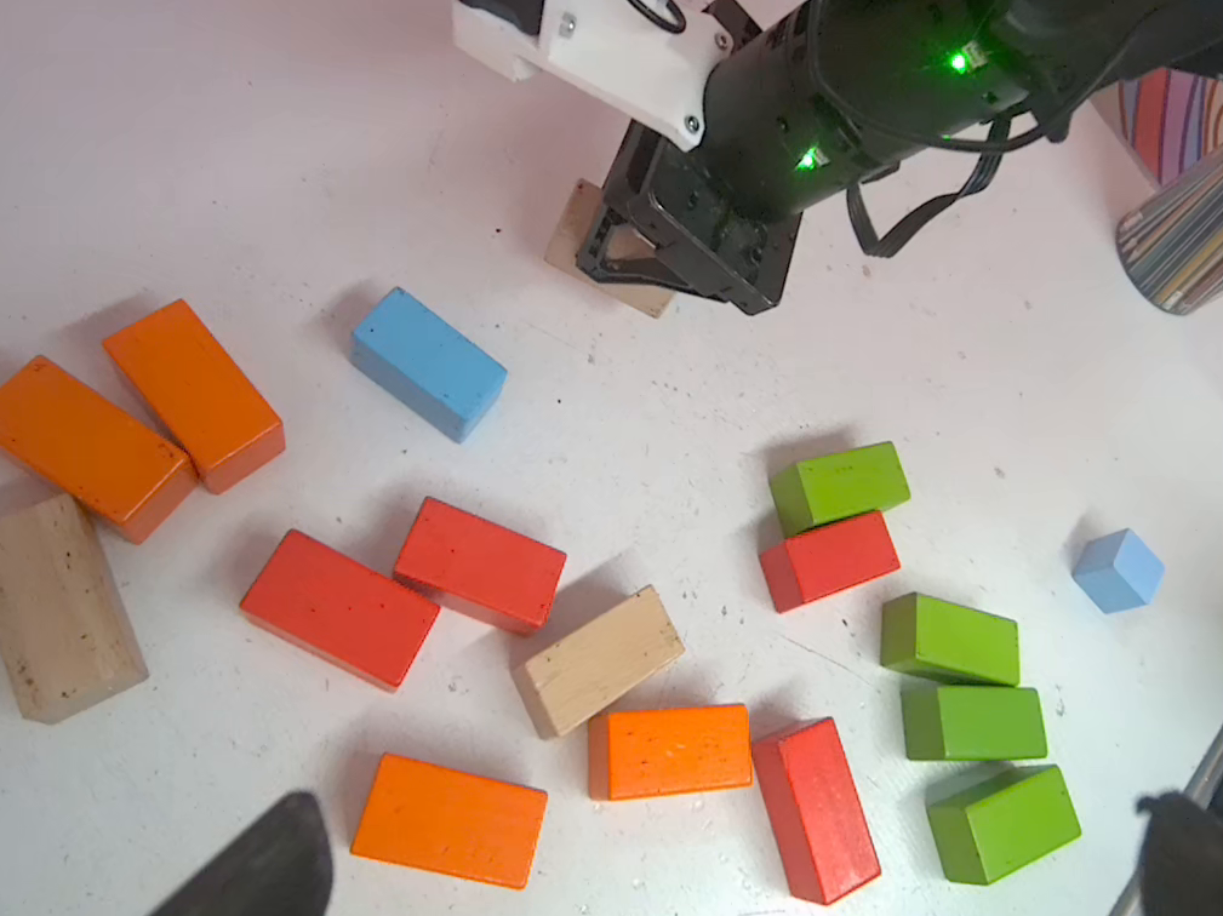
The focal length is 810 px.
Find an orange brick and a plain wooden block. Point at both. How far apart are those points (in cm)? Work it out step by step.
Orange brick: at (164, 351), depth ≈ 29.6 cm
Plain wooden block: at (34, 554), depth ≈ 25.6 cm
Gap in the image plane ≈ 6.2 cm
Depth gap = 29.6 - 25.6 = 4.0 cm
Straight-line distance = √(gap in the image plane² + depth gap²) = √(6.2² + 4.0²) = 7.4 cm
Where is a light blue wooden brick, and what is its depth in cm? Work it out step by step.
Location: (430, 367)
Edge pixels: (366, 317), (486, 411)
Size in the image = √((486 - 366)² + (411 - 317)²) = 152 px
True size ≈ 6.1 cm
Depth = focal length × true size / size in the image = 810 × 6.1 / 152 = 32.5 cm
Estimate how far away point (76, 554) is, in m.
0.261
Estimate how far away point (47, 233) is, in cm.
32.0
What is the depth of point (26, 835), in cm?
25.3
